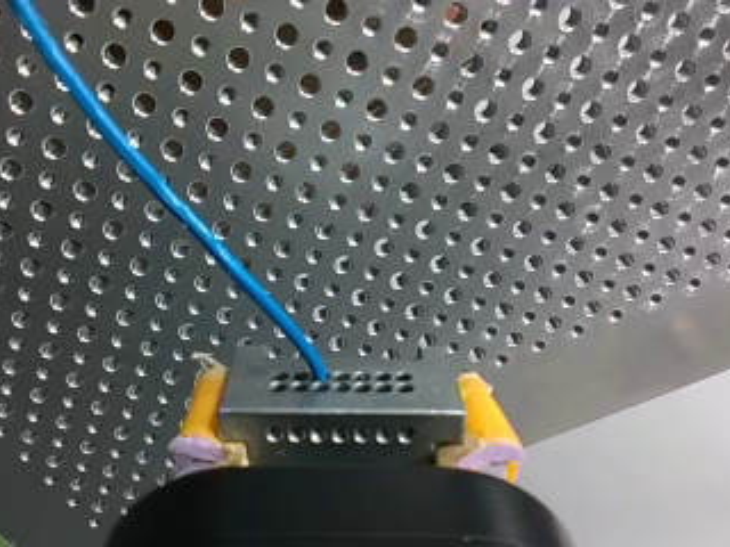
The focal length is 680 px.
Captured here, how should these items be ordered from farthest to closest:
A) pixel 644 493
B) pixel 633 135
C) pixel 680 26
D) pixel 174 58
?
pixel 644 493, pixel 633 135, pixel 680 26, pixel 174 58

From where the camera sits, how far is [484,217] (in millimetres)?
310

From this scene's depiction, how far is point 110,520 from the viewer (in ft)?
1.234

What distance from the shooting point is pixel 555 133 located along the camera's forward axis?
293mm

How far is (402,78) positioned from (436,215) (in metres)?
0.063

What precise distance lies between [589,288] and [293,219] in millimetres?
149

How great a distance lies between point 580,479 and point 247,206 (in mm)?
269

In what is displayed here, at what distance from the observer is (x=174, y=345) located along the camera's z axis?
0.321 m

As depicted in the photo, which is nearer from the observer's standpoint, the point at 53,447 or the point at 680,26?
the point at 680,26

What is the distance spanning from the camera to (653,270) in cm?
34.1

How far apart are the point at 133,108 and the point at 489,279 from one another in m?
0.177

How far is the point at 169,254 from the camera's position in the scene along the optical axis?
296 millimetres

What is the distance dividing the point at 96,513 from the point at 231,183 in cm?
21.4

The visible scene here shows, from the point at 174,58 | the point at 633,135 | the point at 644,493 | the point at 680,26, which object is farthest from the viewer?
the point at 644,493

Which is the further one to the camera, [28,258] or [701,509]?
[701,509]

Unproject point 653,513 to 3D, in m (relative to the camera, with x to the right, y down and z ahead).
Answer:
(0.186, 0.155, 0.449)

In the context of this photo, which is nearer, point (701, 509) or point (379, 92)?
point (379, 92)

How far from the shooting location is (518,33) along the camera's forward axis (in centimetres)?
27.1

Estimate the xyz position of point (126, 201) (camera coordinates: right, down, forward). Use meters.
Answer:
(-0.099, -0.030, 0.283)

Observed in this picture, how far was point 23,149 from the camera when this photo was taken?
0.865ft

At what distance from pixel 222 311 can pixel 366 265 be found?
7.1 cm

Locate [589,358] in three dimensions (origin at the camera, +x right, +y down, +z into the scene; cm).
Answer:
(11.7, 4.5, 36.4)

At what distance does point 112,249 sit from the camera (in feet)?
0.952
